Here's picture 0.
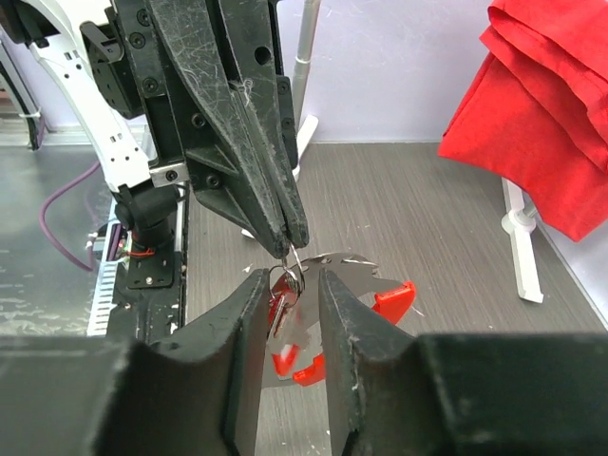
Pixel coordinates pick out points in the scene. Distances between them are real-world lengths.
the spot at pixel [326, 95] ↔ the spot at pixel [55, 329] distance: 67 centimetres.
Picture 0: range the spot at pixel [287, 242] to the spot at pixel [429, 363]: 10 centimetres.
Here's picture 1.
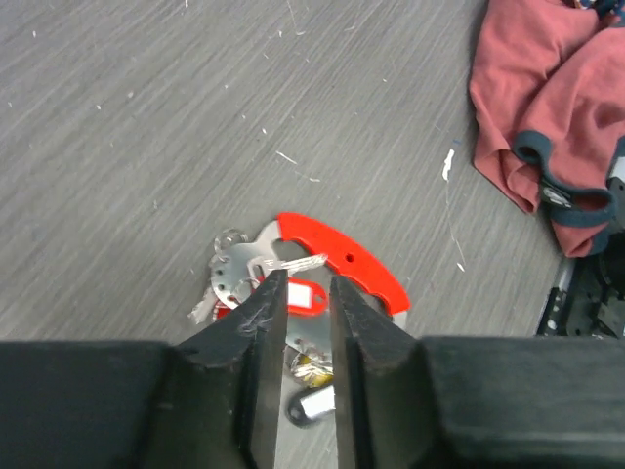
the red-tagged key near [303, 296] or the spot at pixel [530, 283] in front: The red-tagged key near [303, 296].
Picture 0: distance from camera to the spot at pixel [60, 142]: 76 centimetres.
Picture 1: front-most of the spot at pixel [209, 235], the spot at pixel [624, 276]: The spot at pixel [209, 235].
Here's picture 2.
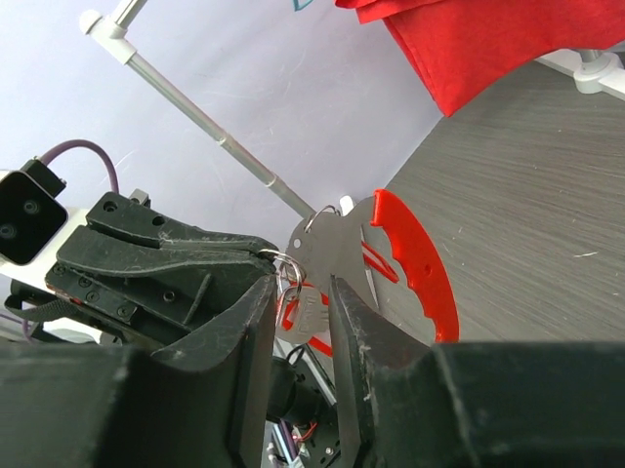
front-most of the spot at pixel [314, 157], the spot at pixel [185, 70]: The spot at pixel [185, 70].
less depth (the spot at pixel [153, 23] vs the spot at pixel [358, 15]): The spot at pixel [358, 15].
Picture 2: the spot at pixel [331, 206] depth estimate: 87 centimetres.
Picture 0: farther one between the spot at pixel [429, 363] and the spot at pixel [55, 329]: The spot at pixel [55, 329].
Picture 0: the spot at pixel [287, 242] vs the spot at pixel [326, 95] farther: The spot at pixel [326, 95].
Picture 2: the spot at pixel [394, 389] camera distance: 5 centimetres.
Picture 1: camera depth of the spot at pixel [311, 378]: 25 centimetres.
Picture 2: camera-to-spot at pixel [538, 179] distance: 57 centimetres.
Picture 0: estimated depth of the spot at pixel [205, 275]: 61 centimetres.
